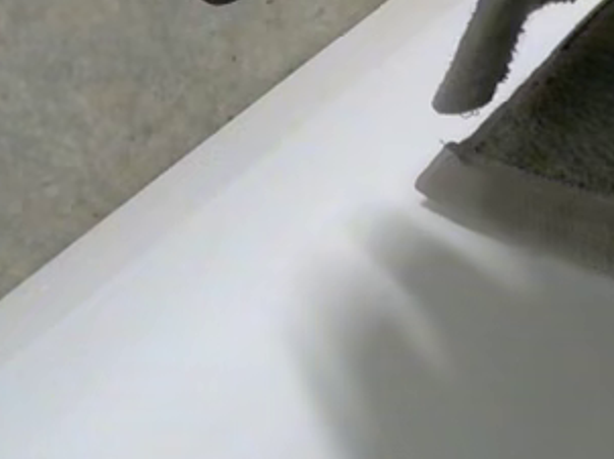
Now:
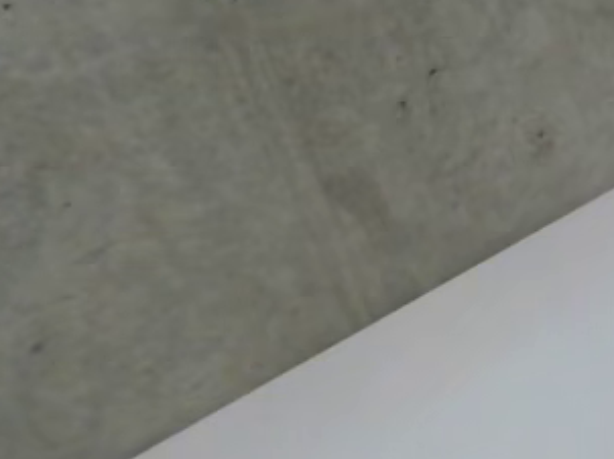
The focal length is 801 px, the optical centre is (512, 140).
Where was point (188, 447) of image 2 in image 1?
[328, 60]
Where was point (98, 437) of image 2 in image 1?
[240, 69]
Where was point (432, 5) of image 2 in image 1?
out of view
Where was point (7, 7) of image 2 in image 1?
out of view
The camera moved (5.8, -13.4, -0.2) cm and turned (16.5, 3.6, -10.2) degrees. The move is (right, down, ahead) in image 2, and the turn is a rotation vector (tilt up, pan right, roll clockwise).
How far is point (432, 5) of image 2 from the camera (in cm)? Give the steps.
Same point in image 1: out of view, so can't triangulate
Estimated depth ≈ 67.9 cm
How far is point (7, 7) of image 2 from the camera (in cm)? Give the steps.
Same point in image 1: out of view, so can't triangulate
Estimated depth ≈ 52.7 cm
